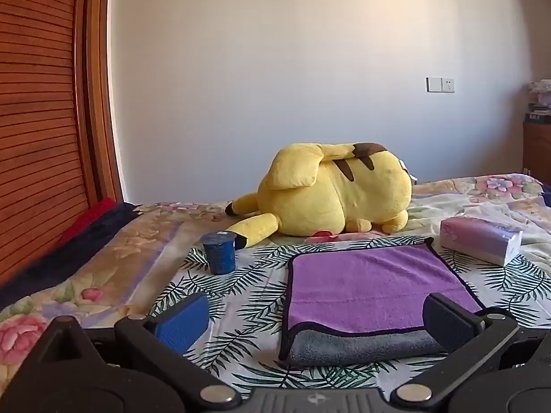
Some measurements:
In a mirror-image copy of this picture, where would the yellow plush toy be relative to the blue cup: left or right? Left
If a robot mixed up left and right and fetched what it thought was the left one of the yellow plush toy and the blue cup in this image, which would it bring, the yellow plush toy or the blue cup? The yellow plush toy
